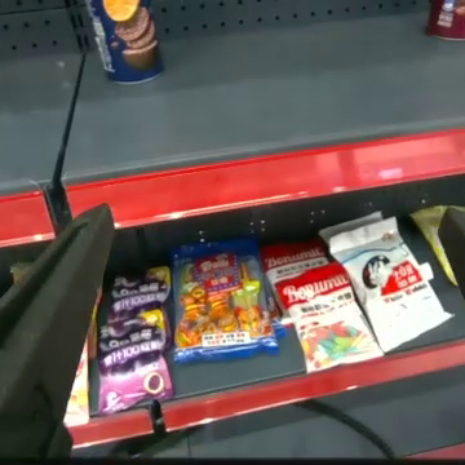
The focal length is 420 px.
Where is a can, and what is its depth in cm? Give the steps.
Position in the image: (116, 47)
Opposite edges: (96, 45), (155, 33)
Size in pixels = sqrt((155 - 96)^2 + (45 - 33)^2) = 60 px
True size: about 6.5 cm
Distance = focal length * true size / size in pixels = 420 * 6.5 / 60 = 45.5 cm
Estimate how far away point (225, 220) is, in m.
0.801
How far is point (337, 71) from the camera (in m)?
0.463
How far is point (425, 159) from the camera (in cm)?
37.1
